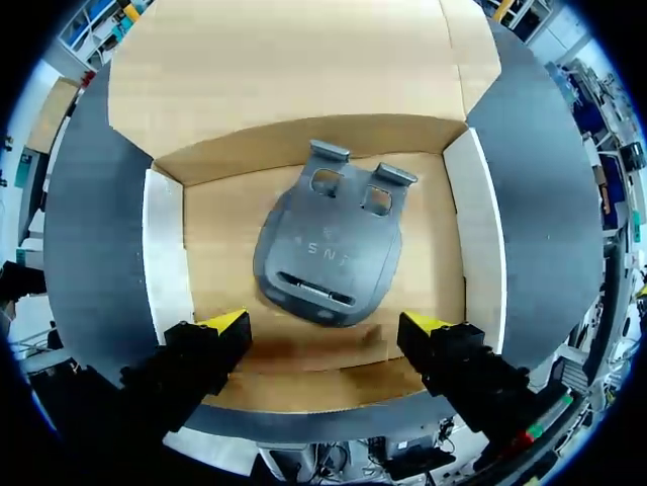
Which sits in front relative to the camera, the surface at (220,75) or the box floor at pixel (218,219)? The surface at (220,75).
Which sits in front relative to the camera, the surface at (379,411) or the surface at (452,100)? The surface at (452,100).
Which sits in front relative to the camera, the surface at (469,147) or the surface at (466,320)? The surface at (469,147).
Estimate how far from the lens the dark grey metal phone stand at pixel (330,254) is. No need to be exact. 0.10m.
